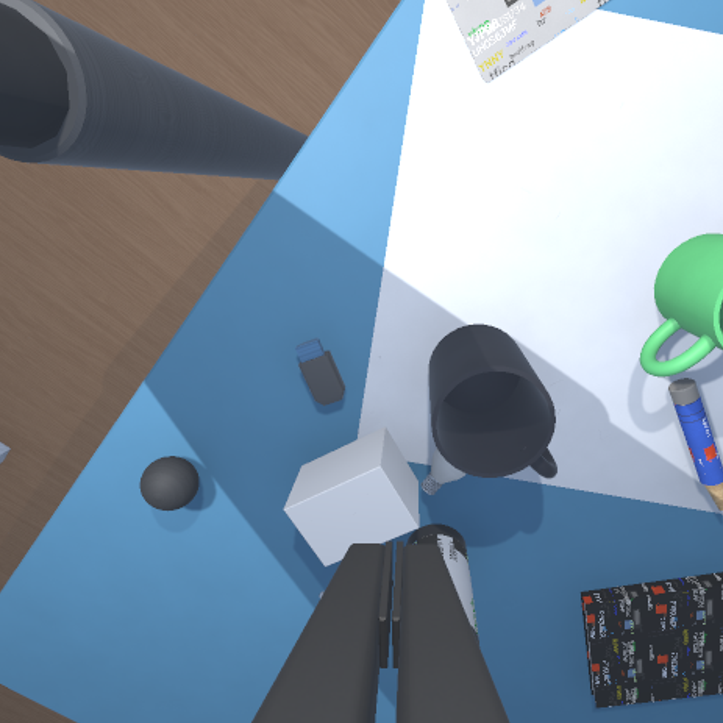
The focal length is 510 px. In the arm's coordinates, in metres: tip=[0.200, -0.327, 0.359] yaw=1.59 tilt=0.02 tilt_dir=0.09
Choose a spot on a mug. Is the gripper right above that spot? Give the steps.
Mug: at (489, 405)
Going straight down, the gripper lands at: (410, 306)
Offset right in the image ≈ 0.061 m
Offset up in the image ≈ -0.076 m
Image right, in the arm's axes = (cos(yaw), sin(yaw)) = (cos(1.59), sin(1.59)) = (-0.019, 1.000)
Image up, in the arm's axes = (-sin(yaw), cos(yaw)) = (-1.000, -0.019)
Move = offset right * image right + offset up * image up = 0.061 * (-0.019, 1.000) + (-0.076) * (-1.000, -0.019) = (0.075, 0.062) m
Target = tip + move = (0.200, -0.327) + (0.075, 0.062) = (0.275, -0.265) m
Length of the move = sqrt(0.075^2 + 0.062^2) = 0.097 m
Lined up (within 0.02 m)? 0.097 >= 0.02, so no
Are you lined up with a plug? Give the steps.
Plug: at (320, 372)
Going straight down, the gripper lands at: (410, 306)
Offset right in the image ≈ -0.066 m
Offset up in the image ≈ -0.046 m
Image right, in the arm's axes = (cos(yaw), sin(yaw)) = (cos(1.59), sin(1.59)) = (-0.019, 1.000)
Image up, in the arm's axes = (-sin(yaw), cos(yaw)) = (-1.000, -0.019)
Move = offset right * image right + offset up * image up = -0.066 * (-0.019, 1.000) + (-0.046) * (-1.000, -0.019) = (0.047, -0.065) m
Target = tip + move = (0.200, -0.327) + (0.047, -0.065) = (0.247, -0.392) m
Length of the move = sqrt(0.047^2 + (-0.065)^2) = 0.080 m
Lined up (within 0.02 m)? 0.080 >= 0.02, so no
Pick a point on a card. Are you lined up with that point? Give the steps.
Card: at (522, 8)
Going straight down, the gripper lands at: (410, 306)
Offset right in the image ≈ 0.064 m
Offset up in the image ≈ 0.174 m
Image right, in the arm's axes = (cos(yaw), sin(yaw)) = (cos(1.59), sin(1.59)) = (-0.019, 1.000)
Image up, in the arm's axes = (-sin(yaw), cos(yaw)) = (-1.000, -0.019)
Move = offset right * image right + offset up * image up = 0.064 * (-0.019, 1.000) + 0.174 * (-1.000, -0.019) = (-0.175, 0.061) m
Target = tip + move = (0.200, -0.327) + (-0.175, 0.061) = (0.025, -0.266) m
Length of the move = sqrt((-0.175)^2 + 0.061^2) = 0.185 m
Lined up (within 0.02 m)? 0.185 >= 0.02, so no
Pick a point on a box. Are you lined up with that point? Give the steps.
Box: at (355, 497)
Going straight down, the gripper lands at: (410, 306)
Offset right in the image ≈ -0.038 m
Offset up in the image ≈ -0.121 m
Image right, in the arm's axes = (cos(yaw), sin(yaw)) = (cos(1.59), sin(1.59)) = (-0.019, 1.000)
Image up, in the arm's axes = (-sin(yaw), cos(yaw)) = (-1.000, -0.019)
Move = offset right * image right + offset up * image up = -0.038 * (-0.019, 1.000) + (-0.121) * (-1.000, -0.019) = (0.122, -0.036) m
Target = tip + move = (0.200, -0.327) + (0.122, -0.036) = (0.322, -0.363) m
Length of the move = sqrt(0.122^2 + (-0.036)^2) = 0.127 m
Lined up (within 0.02 m)? 0.127 >= 0.02, so no
